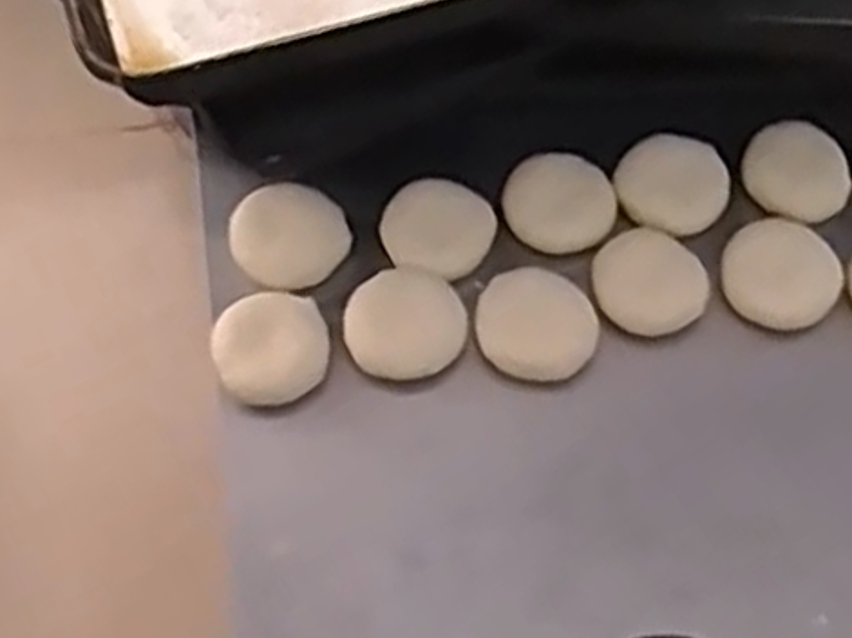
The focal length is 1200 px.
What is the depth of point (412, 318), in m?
0.693
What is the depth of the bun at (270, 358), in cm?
69.4
